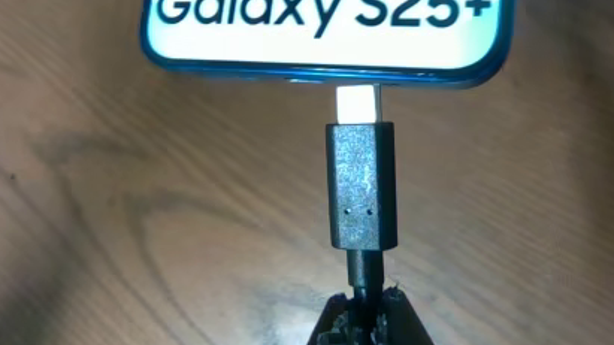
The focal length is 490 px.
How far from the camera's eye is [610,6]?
0.828 ft

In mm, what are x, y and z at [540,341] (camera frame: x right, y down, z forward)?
(117, 85, 234)

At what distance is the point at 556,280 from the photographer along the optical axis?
23.6 cm

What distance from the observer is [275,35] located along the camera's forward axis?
9.2cm

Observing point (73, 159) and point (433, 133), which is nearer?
point (433, 133)

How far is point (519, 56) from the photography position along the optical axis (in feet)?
0.87

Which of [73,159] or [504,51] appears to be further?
[73,159]

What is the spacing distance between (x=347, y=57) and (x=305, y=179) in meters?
0.21

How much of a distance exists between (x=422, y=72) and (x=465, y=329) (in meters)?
0.20

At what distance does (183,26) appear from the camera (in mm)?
100

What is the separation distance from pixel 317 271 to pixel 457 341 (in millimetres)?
86

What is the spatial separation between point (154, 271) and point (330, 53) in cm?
26.9

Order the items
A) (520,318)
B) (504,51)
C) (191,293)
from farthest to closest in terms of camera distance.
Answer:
(191,293), (520,318), (504,51)

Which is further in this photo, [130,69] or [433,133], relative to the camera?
[130,69]

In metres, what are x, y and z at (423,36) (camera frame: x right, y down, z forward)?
(0.020, -0.023, 0.081)

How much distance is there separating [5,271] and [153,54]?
13.13 inches

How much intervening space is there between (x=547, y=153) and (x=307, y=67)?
20.7 centimetres

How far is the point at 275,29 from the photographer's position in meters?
0.09

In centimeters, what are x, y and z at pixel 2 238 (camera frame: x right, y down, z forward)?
(-21.9, 4.7, 37.3)

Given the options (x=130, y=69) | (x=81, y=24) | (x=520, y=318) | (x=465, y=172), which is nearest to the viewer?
(x=520, y=318)

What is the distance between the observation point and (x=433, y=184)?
0.882ft

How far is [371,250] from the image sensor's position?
0.289ft

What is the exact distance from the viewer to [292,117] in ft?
1.01
